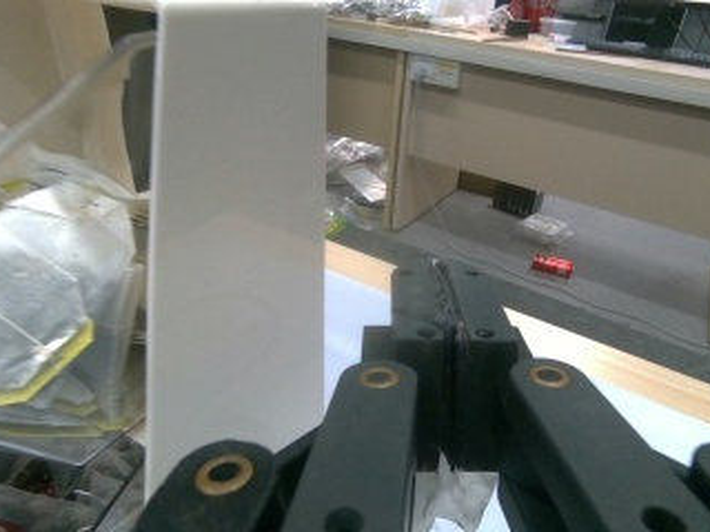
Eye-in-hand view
| the box at (236, 222) vs point (708, 278) closest | The box at (236, 222). |
| depth order point (251, 209) vs point (109, 52) - farther | Point (109, 52). |
| lens-to-point (249, 324) distance | 18 cm. |
| point (402, 171) z distance from camera | 176 cm. |
